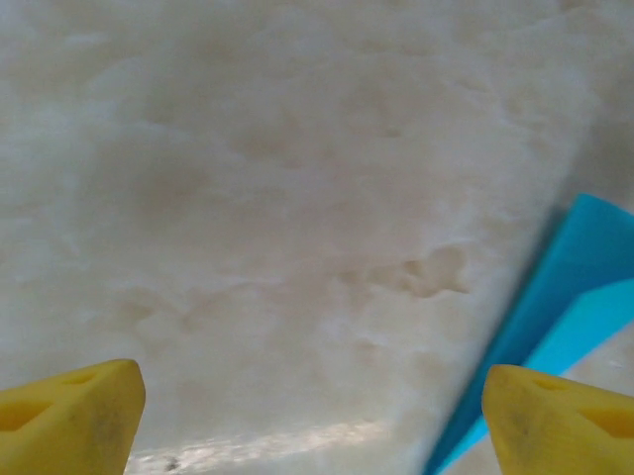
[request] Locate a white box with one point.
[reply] white box not found
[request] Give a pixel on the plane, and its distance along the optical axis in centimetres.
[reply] 580,288, 21.3 centimeters
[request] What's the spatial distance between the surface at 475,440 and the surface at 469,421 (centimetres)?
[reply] approximately 1.1 centimeters
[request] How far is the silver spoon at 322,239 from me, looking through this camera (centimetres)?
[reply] silver spoon not visible
